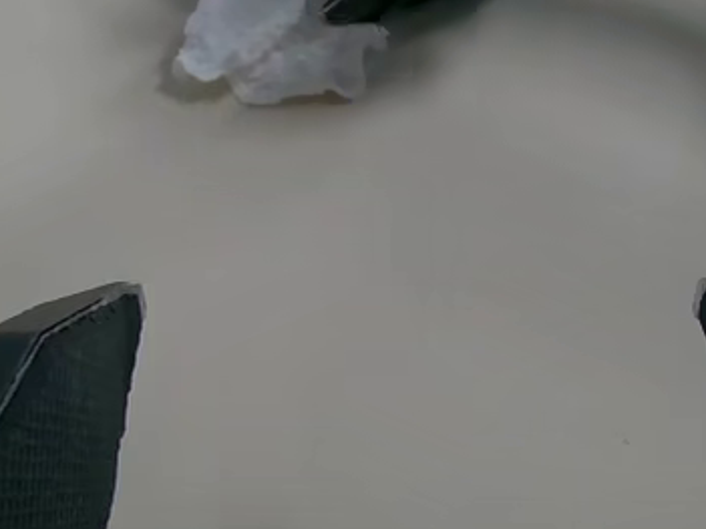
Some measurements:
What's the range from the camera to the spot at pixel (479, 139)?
That's 27.1 cm.
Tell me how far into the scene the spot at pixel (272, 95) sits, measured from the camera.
Estimated at 28.1 cm.
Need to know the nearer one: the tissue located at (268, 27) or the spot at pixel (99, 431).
The spot at pixel (99, 431), it seems.
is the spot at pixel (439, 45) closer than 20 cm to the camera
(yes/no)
No
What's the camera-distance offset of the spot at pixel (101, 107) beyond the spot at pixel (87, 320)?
Close to 19.6 cm.
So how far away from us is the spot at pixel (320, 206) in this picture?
It's about 24.9 cm away.
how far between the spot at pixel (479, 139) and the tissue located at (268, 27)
Roughly 8.5 cm in a straight line.
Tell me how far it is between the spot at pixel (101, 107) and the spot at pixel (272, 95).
About 6.1 cm, straight-line.
